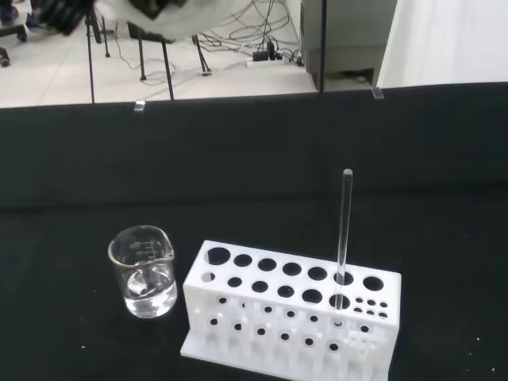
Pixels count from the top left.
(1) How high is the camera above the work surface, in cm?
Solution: 49.9
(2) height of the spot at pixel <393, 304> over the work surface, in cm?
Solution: 9.0
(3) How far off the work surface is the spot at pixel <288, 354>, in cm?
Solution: 1.9
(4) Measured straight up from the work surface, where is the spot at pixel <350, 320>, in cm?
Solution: 8.5
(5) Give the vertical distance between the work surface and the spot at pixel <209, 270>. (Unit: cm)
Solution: 8.7
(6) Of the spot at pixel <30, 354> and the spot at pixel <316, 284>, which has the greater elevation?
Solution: spot at pixel <316, 284>
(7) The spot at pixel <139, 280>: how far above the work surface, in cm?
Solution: 6.8
